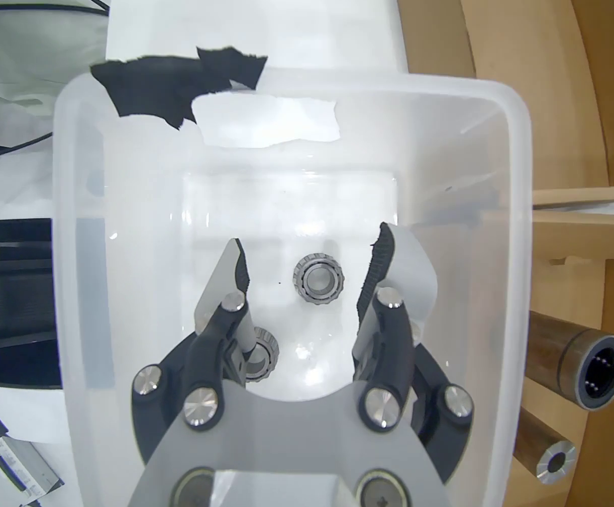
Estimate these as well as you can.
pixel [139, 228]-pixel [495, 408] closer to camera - Pixel [495, 408].
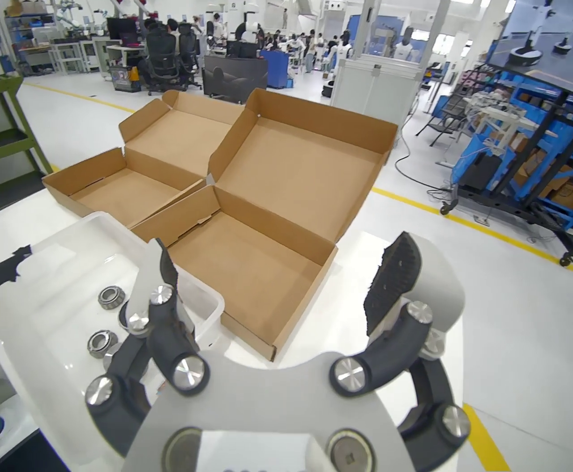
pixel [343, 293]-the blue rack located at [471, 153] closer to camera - Pixel [343, 293].
